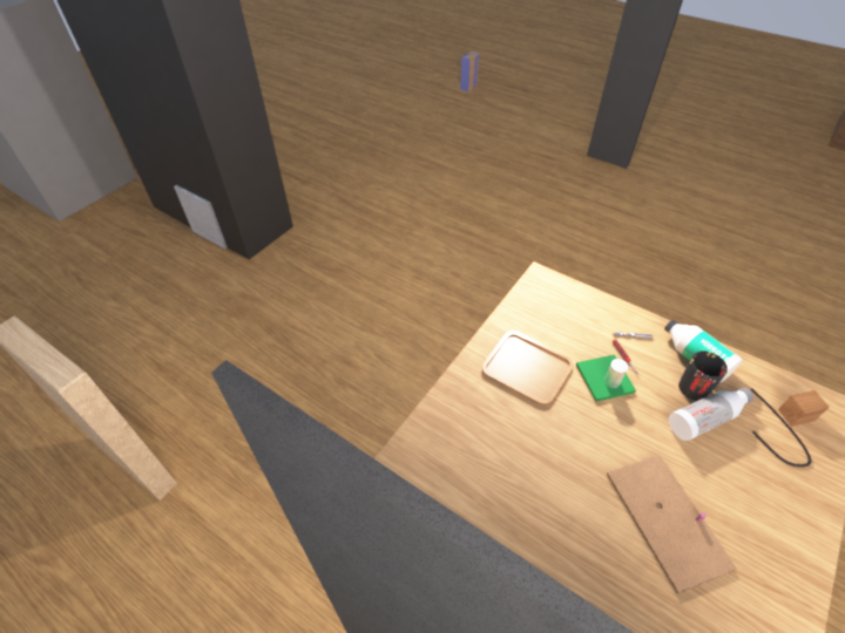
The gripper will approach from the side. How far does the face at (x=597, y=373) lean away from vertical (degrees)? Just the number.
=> 89
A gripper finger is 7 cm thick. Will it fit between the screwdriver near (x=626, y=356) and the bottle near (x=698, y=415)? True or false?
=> true
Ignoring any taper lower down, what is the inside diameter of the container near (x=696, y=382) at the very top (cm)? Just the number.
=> 6
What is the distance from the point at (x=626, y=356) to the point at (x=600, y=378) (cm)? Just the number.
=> 9
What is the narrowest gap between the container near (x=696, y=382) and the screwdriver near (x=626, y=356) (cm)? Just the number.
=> 8
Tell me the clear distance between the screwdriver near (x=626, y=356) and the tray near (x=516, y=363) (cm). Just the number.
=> 11
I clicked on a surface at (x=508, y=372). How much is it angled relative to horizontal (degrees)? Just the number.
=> 1
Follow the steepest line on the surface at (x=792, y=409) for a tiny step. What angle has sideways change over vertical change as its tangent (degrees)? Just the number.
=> 1
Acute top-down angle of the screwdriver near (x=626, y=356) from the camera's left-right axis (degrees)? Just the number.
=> 72
